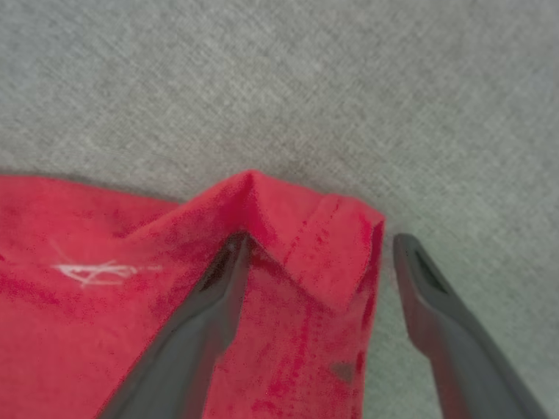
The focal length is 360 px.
**Question:** Less than 6.8cm between the lens and pixel (361, 117)?
**Answer:** no

**Question:** depth of pixel (502, 60)
**Answer:** 9.6cm

**Question:** Find the distance between pixel (189, 230) and the camera.
**Answer:** 9.8cm

**Question:** Which has the larger distance to the camera, pixel (408, 360) or pixel (37, 5)?
**Answer:** pixel (408, 360)

**Question:** What's the depth of pixel (40, 215) in this frame?
**Answer:** 9.7cm

**Question:** Any idea how far pixel (408, 360) is from pixel (361, 117)?
**Answer:** 8.0cm

